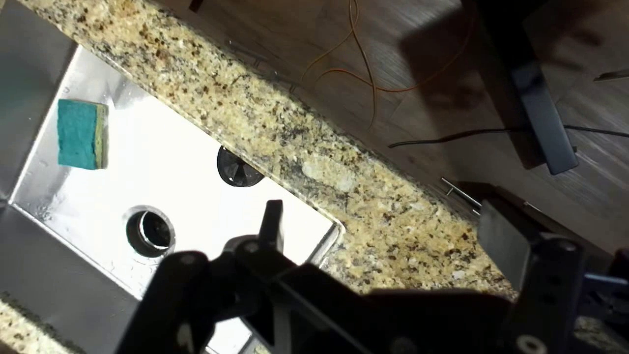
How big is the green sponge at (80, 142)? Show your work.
Actual span: about 11.0 cm
Edge pixels: (80, 167), (82, 101)
Apparent span = sqrt((82 - 80)^2 + (167 - 101)^2) = 66 px
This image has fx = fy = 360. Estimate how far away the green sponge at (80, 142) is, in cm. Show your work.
Depth = focal length * actual span / apparent span = 360 * 11.0 / 66 = 60.0 cm
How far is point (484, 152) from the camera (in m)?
1.184
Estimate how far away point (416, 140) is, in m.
1.214
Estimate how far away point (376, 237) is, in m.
0.413
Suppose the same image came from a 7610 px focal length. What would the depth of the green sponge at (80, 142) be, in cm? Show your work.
Depth = focal length * actual span / apparent span = 7610 * 11.0 / 66 = 1268.3 cm
